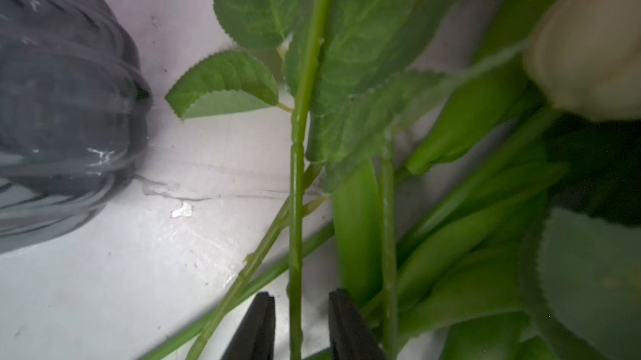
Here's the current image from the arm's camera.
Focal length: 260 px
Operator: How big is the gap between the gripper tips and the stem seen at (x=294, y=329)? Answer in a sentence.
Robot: The separation between the fingertips and the stem seen at (x=294, y=329) measures 10 mm.
